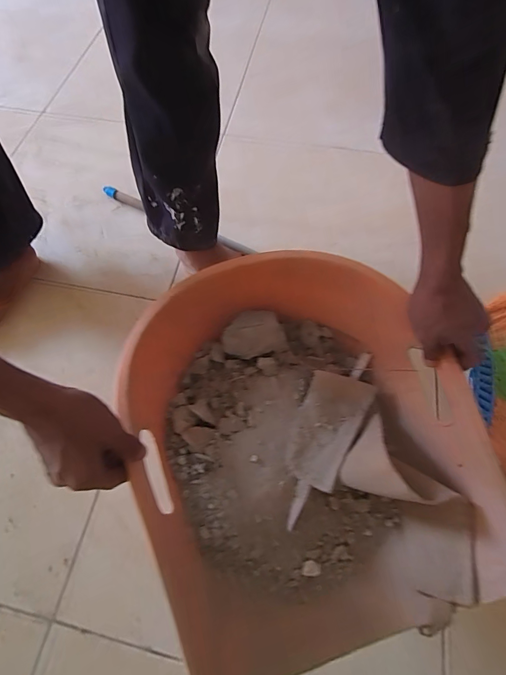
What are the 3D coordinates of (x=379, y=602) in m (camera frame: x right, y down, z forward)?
(0.133, 0.279, 0.395)

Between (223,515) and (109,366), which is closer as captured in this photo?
(223,515)

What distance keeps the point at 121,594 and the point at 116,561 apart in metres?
0.04

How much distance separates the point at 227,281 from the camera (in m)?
0.47

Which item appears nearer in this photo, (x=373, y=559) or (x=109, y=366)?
(x=373, y=559)

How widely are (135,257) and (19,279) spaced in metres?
0.22

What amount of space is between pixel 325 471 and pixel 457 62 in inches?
14.63

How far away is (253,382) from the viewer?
18.16 inches

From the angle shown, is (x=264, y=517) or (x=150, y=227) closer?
(x=264, y=517)

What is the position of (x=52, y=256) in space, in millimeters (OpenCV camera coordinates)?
(-423, -170, 722)

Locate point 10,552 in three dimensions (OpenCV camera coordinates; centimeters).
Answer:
(-34.1, 30.0, 49.1)

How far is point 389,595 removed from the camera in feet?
1.29

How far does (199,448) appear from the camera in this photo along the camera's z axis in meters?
0.41

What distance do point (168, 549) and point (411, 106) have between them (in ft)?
1.37

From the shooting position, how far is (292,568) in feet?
1.26

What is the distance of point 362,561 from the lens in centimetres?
41.0

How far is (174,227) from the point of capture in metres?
0.59

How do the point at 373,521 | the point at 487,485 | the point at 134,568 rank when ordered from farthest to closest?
the point at 134,568, the point at 373,521, the point at 487,485

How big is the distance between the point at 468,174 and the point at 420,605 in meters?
0.41

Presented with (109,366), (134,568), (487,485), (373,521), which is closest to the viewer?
(487,485)

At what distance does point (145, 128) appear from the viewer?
18.16 inches

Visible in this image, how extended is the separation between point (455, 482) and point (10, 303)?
0.74 metres

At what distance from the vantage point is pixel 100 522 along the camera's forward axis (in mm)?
516
